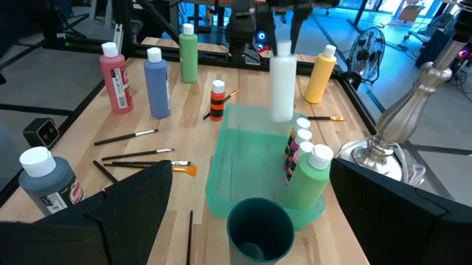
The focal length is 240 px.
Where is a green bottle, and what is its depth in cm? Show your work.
Pixel: (187, 37)
Opposite edges: (188, 23), (188, 82)
Span in the image = 82 - 23 = 59 px
Actual span: about 16.3 cm
Depth = focal length * actual span / span in the image = 240 * 16.3 / 59 = 66.3 cm
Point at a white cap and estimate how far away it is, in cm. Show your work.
Pixel: (37, 159)
Opposite edges: (30, 148), (45, 175)
Span in the image = sqrt((45 - 30)^2 + (175 - 148)^2) = 31 px
Actual span: about 3.3 cm
Depth = focal length * actual span / span in the image = 240 * 3.3 / 31 = 25.5 cm
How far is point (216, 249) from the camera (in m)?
0.362
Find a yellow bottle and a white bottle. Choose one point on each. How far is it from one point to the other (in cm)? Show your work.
Yellow bottle: at (325, 62), depth: about 62.3 cm
White bottle: at (284, 61), depth: about 42.5 cm
Gap across the image: about 16.0 cm
Depth gap = 62.3 - 42.5 = 19.8 cm
Straight-line distance = sqrt(gap across the image^2 + depth gap^2) = sqrt(16.0^2 + 19.8^2) = 25.5 cm
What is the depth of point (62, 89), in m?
2.079
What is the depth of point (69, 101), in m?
1.957
